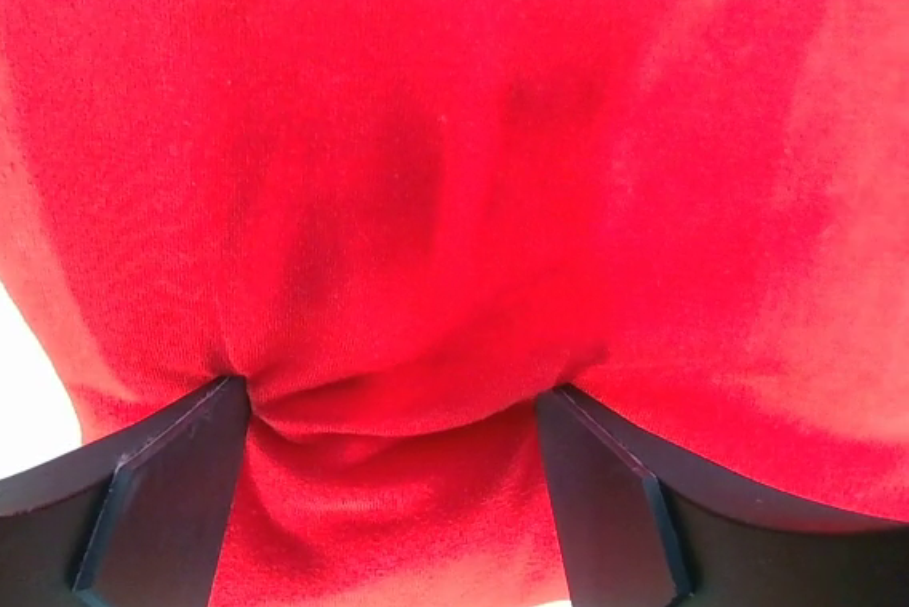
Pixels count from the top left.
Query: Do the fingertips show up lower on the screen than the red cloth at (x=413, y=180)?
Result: Yes.
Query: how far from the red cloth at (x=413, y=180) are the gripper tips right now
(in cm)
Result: 5.4 centimetres.
